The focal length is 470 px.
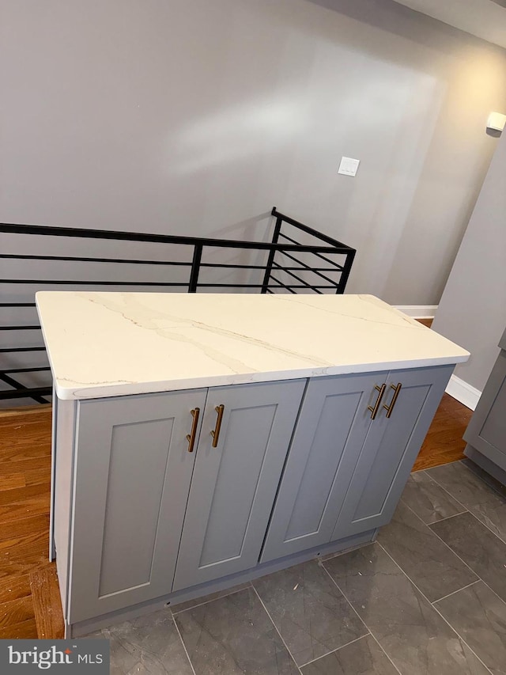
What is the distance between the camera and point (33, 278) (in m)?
2.83

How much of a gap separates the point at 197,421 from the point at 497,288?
102 inches

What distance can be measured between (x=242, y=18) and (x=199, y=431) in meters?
2.65

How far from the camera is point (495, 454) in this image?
2.51 metres

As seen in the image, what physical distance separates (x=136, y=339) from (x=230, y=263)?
88.1 inches

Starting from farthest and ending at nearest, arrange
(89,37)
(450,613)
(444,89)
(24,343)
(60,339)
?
(444,89) > (24,343) > (89,37) > (450,613) > (60,339)

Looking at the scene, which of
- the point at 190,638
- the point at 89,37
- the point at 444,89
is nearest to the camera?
the point at 190,638

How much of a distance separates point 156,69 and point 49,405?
198 cm

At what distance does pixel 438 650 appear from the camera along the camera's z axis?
164 cm

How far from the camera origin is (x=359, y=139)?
11.8ft

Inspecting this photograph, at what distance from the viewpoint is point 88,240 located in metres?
2.87

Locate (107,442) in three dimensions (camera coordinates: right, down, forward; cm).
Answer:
(-35, 25, 114)

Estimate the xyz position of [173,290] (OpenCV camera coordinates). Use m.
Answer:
(-0.56, -0.34, 3.36)

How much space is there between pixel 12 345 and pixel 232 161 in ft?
6.03

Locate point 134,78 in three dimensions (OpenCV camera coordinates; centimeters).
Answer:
(-67, -146, 267)

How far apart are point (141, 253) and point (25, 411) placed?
3.98 feet

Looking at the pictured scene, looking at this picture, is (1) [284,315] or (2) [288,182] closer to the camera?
(1) [284,315]

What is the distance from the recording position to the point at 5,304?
2119 mm

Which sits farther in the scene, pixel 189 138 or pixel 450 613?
pixel 189 138

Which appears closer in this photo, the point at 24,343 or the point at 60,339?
the point at 60,339

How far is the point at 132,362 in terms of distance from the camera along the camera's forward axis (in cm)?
117

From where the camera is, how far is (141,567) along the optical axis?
1.39m

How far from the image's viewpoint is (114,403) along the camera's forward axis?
1099 mm
